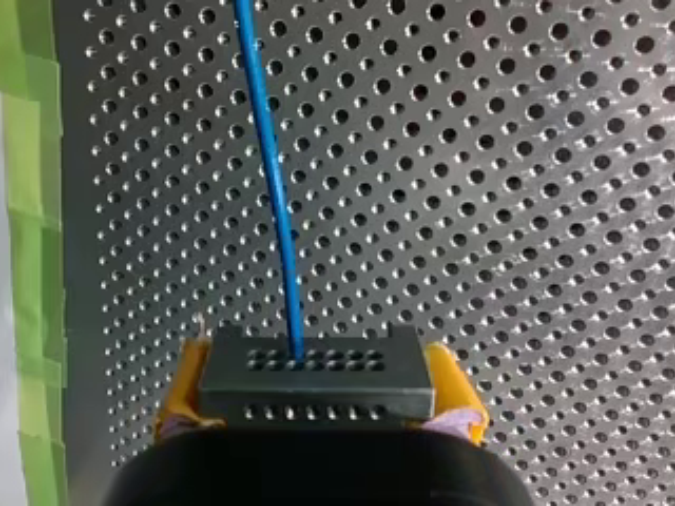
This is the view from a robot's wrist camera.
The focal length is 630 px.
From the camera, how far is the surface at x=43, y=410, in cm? 52.3
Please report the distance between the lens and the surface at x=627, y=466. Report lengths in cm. 43.5
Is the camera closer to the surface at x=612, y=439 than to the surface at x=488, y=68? No
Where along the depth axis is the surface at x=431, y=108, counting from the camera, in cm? 34.8
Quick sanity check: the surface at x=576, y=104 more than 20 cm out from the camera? Yes
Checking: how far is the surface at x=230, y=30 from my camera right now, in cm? 34.8
